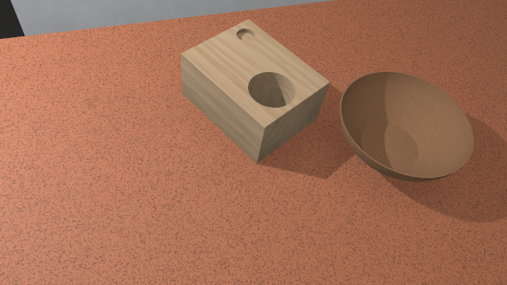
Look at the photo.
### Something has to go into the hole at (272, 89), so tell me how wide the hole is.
0.046 meters

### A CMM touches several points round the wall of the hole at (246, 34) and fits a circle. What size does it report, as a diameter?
0.020 meters

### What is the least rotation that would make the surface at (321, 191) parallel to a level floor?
0 degrees

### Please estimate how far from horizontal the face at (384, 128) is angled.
0 degrees

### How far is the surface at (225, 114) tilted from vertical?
0 degrees

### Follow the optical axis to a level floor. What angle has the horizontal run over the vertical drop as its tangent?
37 degrees

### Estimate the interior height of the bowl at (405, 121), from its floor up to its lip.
0.044 meters

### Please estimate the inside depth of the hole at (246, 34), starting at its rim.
0.005 meters

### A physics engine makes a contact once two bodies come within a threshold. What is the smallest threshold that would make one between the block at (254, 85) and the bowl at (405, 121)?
0.016 meters

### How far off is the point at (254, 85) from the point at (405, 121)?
0.175 meters

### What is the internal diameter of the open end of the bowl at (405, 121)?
0.131 meters

